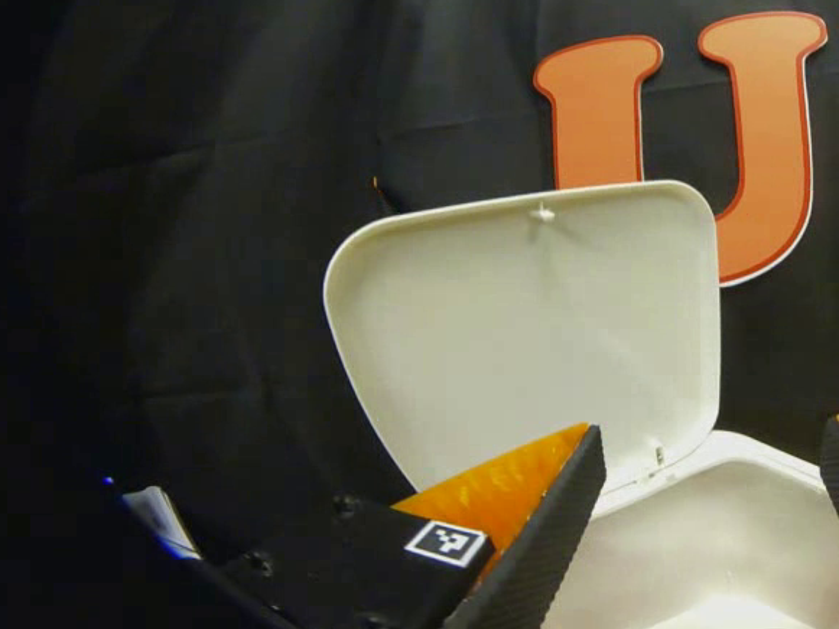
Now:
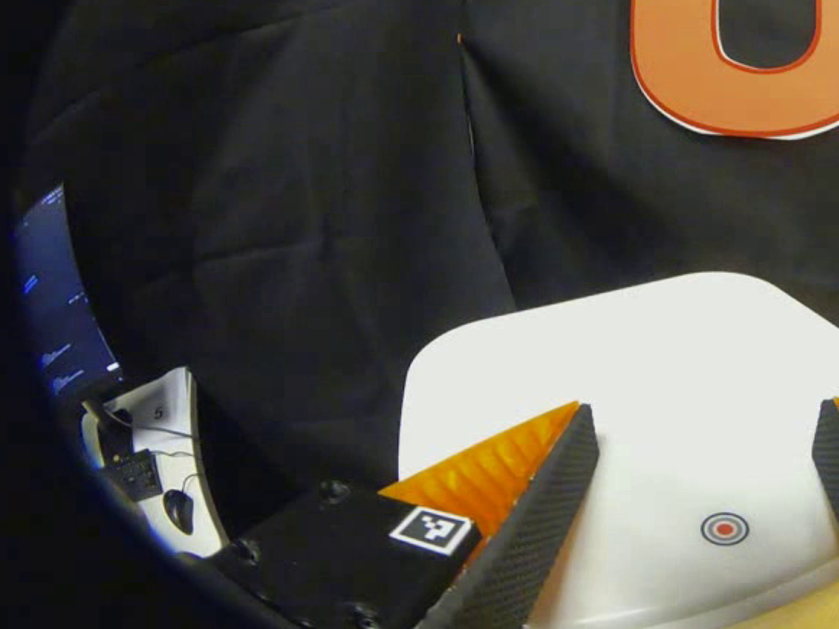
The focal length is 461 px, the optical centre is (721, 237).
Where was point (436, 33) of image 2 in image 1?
[354, 172]
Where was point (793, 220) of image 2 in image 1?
[736, 354]
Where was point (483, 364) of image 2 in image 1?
hidden
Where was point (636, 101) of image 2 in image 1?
hidden
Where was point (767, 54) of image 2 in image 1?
hidden
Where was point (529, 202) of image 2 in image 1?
hidden
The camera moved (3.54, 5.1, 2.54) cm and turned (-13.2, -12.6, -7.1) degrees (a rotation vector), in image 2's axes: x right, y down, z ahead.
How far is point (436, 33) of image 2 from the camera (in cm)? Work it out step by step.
Same point in image 1: (354, 172)
Lens distortion: too large to triangulate
Estimated depth ≈ 46.6 cm
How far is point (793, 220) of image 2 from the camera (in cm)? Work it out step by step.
Same point in image 1: (736, 354)
Lens distortion: too large to triangulate
Estimated depth ≈ 40.6 cm
